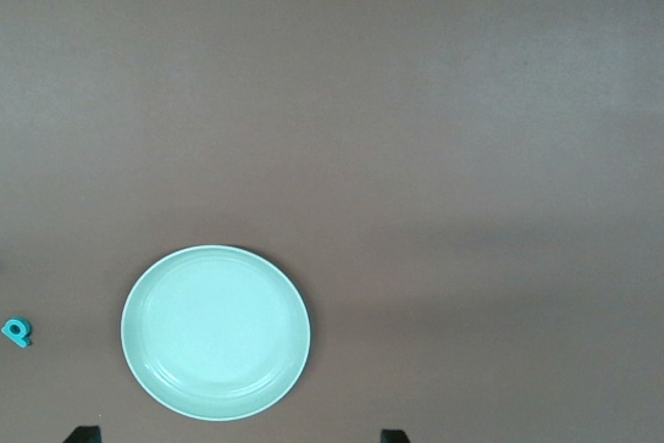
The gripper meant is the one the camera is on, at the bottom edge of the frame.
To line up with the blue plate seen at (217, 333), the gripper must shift left.
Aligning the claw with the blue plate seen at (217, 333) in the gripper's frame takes 5.0 centimeters left and 5.3 centimeters down.
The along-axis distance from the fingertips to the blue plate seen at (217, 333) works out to 35.0 centimeters.
